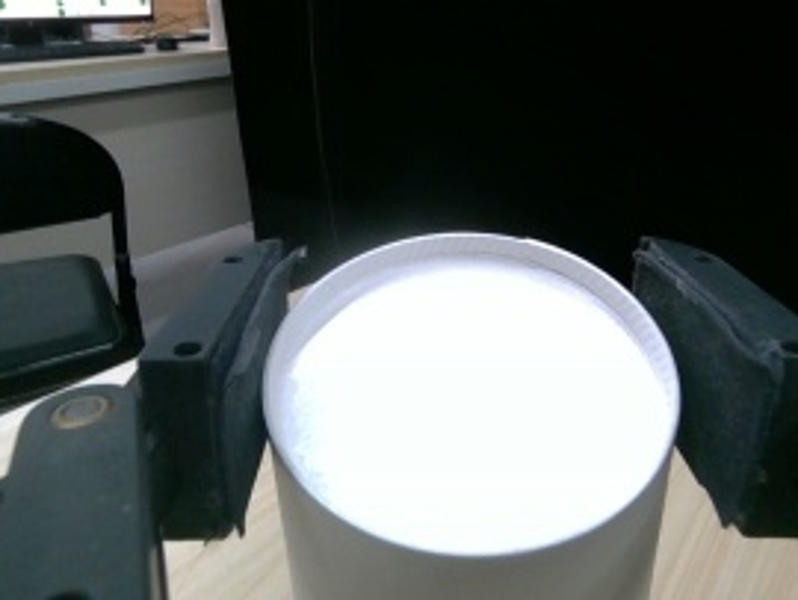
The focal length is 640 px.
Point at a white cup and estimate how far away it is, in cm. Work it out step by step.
Position in the image: (468, 409)
Edge pixels: (267, 416), (675, 416)
Size in pixels = 675 − 267 = 408 px
Actual size ≈ 5.0 cm
Depth = focal length × actual size / size in pixels = 640 × 5.0 / 408 = 7.8 cm
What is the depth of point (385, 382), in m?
0.085
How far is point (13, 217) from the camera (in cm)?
84.9
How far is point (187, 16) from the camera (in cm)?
211.9
